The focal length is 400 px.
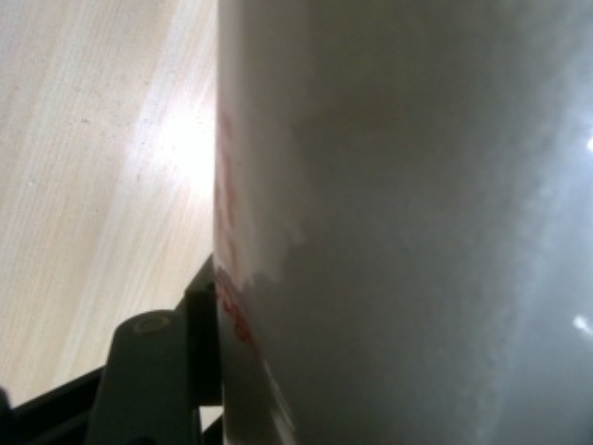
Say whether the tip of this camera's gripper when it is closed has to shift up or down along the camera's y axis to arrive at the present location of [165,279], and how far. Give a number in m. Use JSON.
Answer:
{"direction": "down", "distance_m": 0.035}

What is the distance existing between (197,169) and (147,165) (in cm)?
5.6

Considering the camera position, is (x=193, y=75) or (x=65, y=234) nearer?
(x=65, y=234)

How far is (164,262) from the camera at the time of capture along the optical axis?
0.294m

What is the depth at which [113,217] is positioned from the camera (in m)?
0.229

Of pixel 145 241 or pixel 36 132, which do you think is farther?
pixel 145 241

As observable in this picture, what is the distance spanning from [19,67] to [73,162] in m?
0.046

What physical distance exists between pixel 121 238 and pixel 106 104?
78 millimetres

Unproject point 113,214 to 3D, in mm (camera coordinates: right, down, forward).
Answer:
(-98, -5, 228)

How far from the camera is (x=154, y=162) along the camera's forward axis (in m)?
0.247

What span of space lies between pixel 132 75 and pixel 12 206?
83 millimetres

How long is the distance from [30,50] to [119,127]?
0.185 ft

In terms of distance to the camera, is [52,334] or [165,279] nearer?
[52,334]

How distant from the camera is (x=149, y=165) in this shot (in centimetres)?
24.3

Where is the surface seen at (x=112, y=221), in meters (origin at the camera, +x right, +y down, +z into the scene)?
(-0.099, 0.000, 0.228)

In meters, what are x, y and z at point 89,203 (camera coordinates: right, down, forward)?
(-0.101, -0.010, 0.209)

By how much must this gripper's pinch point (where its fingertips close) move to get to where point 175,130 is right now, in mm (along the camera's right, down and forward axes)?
(-93, -63, 144)

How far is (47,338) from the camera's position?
0.211 m

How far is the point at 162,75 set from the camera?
229 mm

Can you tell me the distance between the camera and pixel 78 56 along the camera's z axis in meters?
0.176

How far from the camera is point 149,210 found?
0.844ft

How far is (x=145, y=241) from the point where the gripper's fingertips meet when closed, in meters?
0.190

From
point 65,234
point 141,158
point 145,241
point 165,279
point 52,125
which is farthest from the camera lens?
point 165,279

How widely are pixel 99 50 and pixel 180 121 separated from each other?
0.252ft

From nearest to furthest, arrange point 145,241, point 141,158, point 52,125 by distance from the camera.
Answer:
point 52,125, point 141,158, point 145,241

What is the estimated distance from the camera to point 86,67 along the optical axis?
18.1 cm
